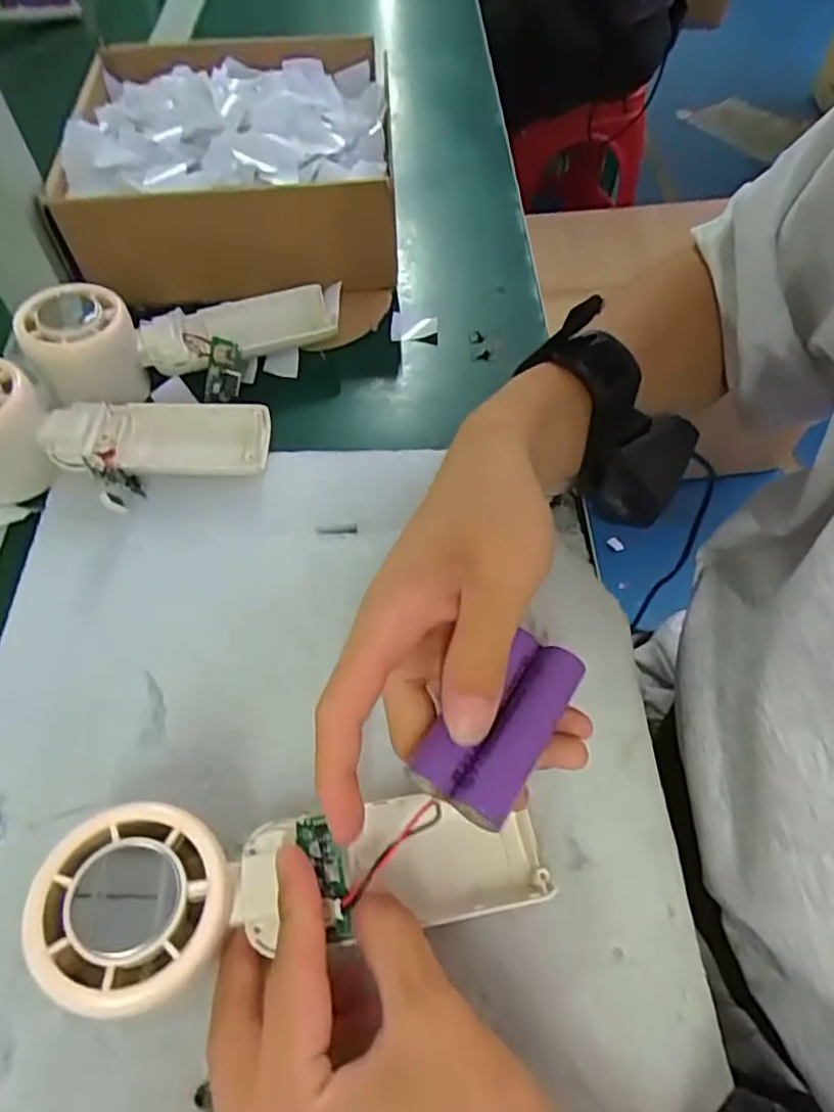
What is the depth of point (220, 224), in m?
0.415
